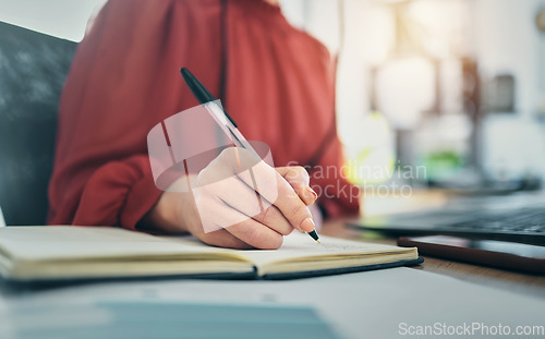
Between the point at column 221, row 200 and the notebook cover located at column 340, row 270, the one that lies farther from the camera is the point at column 221, row 200.
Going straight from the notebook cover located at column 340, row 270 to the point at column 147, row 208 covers 0.268 m.
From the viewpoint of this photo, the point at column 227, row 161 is 0.462 m away.
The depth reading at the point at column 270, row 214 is 0.450 m.
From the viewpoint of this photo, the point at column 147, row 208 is 0.577 m away.
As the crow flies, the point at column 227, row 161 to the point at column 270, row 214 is 0.065 m.
